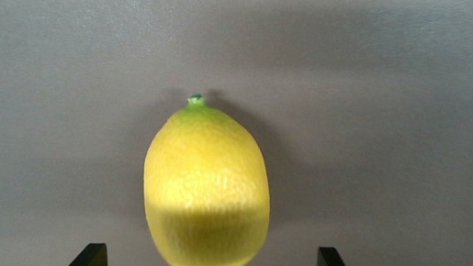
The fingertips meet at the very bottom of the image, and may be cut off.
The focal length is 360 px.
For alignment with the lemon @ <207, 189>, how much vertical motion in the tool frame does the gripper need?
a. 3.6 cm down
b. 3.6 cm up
b
